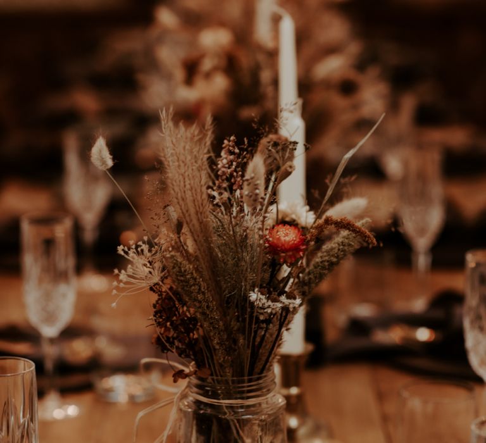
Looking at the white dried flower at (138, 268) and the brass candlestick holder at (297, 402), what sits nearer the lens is the white dried flower.
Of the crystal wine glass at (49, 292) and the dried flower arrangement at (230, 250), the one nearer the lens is the dried flower arrangement.
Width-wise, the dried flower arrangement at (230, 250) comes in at 19 cm.
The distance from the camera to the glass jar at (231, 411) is 104 cm.
